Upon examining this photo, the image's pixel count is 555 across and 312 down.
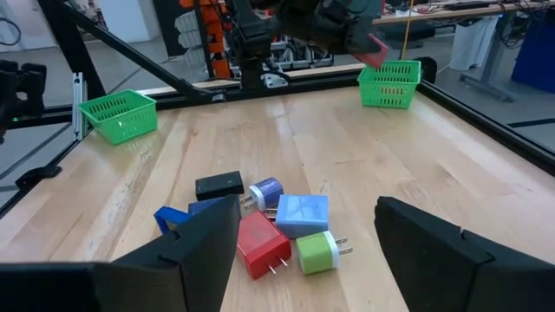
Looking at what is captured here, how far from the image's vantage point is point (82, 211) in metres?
0.375

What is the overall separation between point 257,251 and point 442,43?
4.671 meters

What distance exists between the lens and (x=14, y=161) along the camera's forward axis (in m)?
2.221

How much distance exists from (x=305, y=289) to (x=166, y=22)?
13.037 feet

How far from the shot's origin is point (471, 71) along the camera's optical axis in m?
3.078

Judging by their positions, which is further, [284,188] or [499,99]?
[499,99]

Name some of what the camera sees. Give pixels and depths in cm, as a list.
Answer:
- light-blue block [302, 213]: 29.6 cm
- black rectangle [219, 184]: 37.0 cm
- red block [263, 244]: 26.6 cm

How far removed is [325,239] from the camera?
0.260 metres

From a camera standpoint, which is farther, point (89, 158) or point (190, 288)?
point (89, 158)

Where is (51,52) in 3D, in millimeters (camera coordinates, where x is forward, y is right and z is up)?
(4464, -3662, 1699)

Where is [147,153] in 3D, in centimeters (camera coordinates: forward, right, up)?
(49.3, -23.1, 0.7)

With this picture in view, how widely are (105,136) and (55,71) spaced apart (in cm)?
413.3

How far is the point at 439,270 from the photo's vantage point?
2.70 inches

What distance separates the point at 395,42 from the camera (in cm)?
265.6

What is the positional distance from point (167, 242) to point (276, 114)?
52.7cm

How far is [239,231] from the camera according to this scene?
11.07 inches

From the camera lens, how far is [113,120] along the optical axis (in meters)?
0.508

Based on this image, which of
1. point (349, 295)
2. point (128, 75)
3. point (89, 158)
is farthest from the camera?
point (128, 75)
